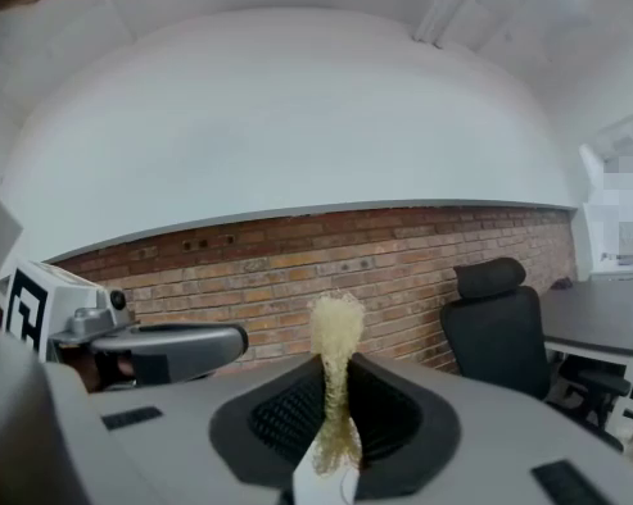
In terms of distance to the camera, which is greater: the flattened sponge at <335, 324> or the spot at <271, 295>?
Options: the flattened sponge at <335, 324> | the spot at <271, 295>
the spot at <271, 295>
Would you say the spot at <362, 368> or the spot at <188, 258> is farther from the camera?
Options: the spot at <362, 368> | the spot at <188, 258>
the spot at <188, 258>
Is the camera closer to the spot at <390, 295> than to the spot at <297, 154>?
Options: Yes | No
No
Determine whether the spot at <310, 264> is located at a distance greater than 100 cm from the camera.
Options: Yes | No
No
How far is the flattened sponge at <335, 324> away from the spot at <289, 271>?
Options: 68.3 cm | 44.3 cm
68.3 cm
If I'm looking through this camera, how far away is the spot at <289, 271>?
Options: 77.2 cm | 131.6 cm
77.2 cm
